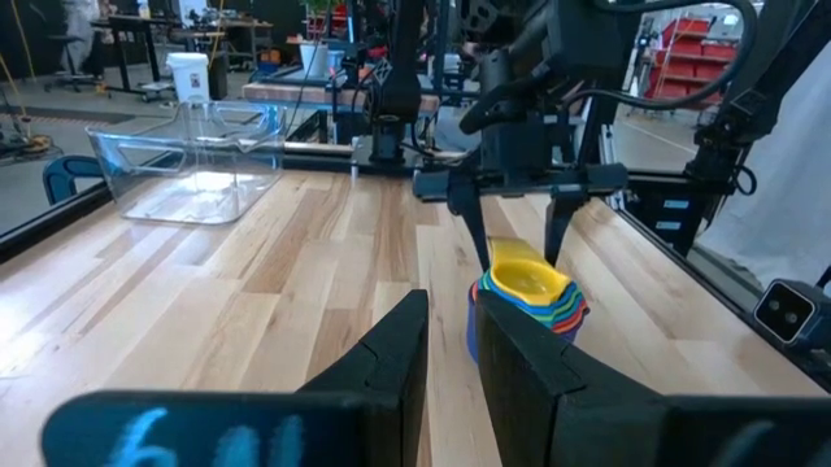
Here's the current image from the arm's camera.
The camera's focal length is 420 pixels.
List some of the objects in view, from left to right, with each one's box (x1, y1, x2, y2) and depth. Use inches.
blue chair: [43, 156, 103, 205]; 22.0 in
clear plastic bin: [87, 101, 286, 224]; 19.1 in
black desk: [91, 16, 180, 93]; 156.3 in
white plastic bucket: [300, 43, 329, 78]; 81.8 in

